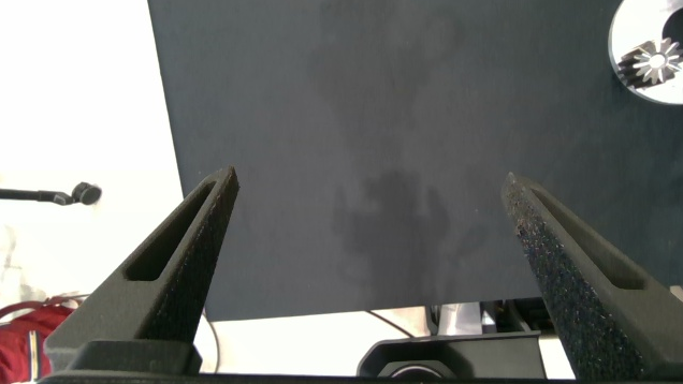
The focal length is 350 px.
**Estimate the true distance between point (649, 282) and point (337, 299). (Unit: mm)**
roughly 378 mm

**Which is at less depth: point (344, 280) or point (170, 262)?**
point (170, 262)

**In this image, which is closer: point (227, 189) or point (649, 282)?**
point (649, 282)

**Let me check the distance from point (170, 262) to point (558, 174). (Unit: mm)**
roughly 412 mm

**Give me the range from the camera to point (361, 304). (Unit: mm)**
roughly 429 mm

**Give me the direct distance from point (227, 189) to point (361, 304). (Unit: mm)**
roughly 350 mm

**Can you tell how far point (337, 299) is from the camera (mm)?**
roughly 433 mm

